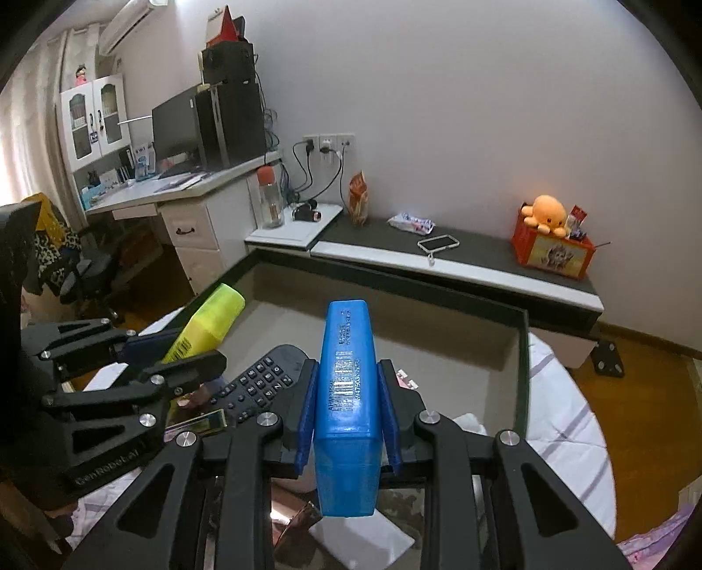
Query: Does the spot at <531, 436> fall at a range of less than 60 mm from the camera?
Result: nope
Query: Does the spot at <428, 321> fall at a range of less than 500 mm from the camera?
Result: yep
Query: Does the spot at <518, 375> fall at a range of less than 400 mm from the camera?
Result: yep
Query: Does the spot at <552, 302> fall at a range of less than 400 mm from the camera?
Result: nope
